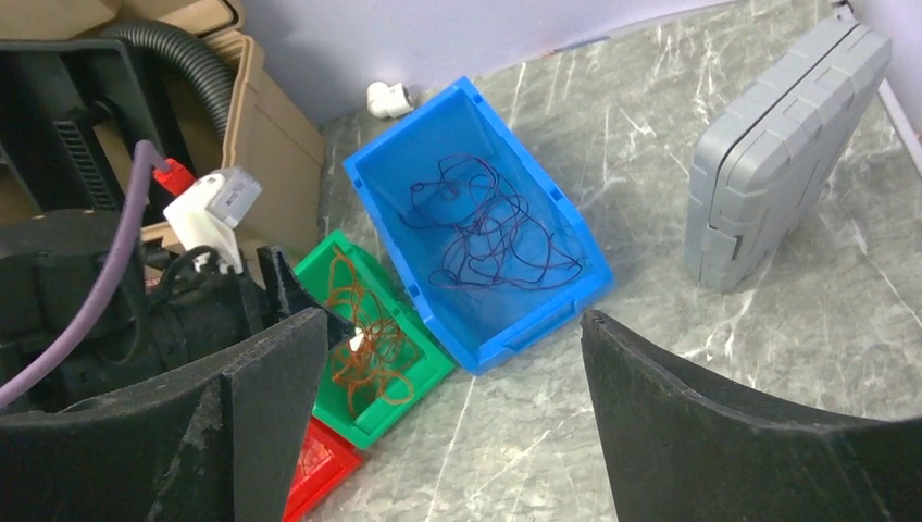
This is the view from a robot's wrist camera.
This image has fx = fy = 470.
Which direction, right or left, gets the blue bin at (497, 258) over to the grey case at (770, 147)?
Right
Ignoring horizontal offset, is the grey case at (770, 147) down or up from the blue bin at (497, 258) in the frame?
Up
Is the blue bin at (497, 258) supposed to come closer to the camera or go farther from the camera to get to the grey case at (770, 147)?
Closer
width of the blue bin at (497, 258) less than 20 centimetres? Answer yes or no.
Yes
